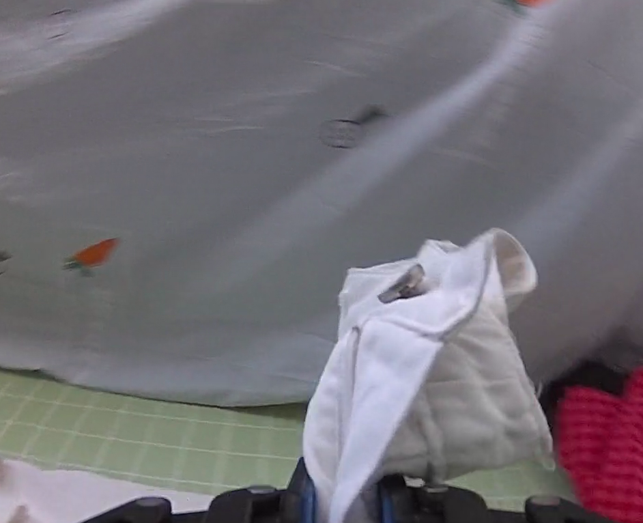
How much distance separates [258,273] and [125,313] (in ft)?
0.496

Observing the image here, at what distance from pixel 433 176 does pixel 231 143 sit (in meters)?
0.175

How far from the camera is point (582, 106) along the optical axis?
0.398m

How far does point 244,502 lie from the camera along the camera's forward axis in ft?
0.278

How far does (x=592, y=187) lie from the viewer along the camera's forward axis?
0.418m

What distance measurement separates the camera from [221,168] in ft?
1.442

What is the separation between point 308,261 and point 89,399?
0.933 feet

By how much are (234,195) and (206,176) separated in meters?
0.031

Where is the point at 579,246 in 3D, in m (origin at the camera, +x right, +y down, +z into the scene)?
(0.244, -0.021, 0.439)

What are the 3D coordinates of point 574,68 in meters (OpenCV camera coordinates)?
(0.218, -0.180, 0.389)

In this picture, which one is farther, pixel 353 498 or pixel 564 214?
pixel 564 214

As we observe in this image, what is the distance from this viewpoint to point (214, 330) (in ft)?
1.632

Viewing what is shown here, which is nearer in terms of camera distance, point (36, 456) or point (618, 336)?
point (36, 456)

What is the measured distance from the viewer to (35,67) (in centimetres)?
40.2

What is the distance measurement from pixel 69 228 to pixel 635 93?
1.829 ft

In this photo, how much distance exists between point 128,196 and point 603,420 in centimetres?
50.3

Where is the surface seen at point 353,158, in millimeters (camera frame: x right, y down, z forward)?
(27, -89, 429)

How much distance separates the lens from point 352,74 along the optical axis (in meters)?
0.406

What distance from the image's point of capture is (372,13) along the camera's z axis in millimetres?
389

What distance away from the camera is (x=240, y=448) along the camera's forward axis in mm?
460

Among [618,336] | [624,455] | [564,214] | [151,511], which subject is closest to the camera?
[151,511]

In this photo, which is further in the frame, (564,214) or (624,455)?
(564,214)

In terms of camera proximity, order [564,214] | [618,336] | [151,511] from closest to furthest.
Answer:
[151,511] < [564,214] < [618,336]
